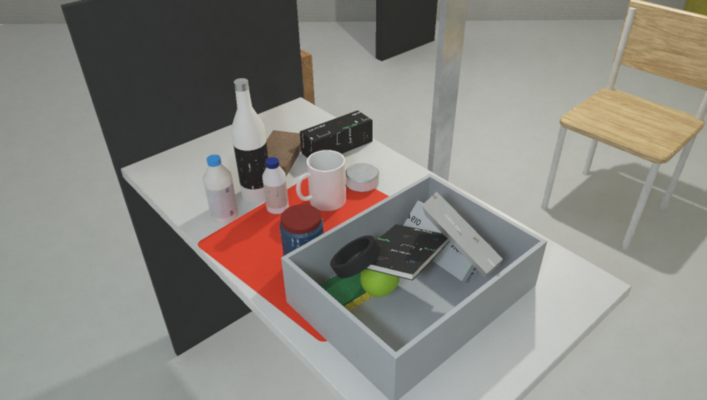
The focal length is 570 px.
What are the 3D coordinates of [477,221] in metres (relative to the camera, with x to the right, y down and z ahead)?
(0.258, 0.044, 1.184)

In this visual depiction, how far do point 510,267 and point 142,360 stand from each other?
1449 millimetres

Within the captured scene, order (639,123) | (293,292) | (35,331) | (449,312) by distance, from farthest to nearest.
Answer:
(639,123) > (35,331) > (293,292) > (449,312)

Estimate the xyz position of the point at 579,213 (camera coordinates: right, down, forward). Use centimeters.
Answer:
(101.6, 6.2, 255.7)

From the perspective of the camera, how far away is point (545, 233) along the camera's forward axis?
245.3 centimetres

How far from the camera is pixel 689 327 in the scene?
2.042 metres

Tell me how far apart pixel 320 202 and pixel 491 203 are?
4.846ft

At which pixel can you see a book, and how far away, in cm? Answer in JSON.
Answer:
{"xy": [407, 251], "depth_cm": 106.3}

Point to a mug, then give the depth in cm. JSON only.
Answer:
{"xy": [325, 182], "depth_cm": 129.2}

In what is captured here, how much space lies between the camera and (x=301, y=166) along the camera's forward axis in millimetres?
1494

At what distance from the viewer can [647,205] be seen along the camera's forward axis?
2.598 m

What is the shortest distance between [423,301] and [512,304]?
0.560 feet

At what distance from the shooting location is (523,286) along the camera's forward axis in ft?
3.593

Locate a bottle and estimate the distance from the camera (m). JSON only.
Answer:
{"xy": [248, 145], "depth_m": 1.273}

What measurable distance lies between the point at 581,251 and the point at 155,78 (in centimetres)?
179.6

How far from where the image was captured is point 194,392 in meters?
1.858

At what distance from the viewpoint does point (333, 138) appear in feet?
4.888

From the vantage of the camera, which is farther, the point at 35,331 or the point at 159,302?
the point at 35,331

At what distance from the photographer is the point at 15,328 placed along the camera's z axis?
2078 mm

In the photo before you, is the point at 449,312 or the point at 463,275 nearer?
the point at 449,312
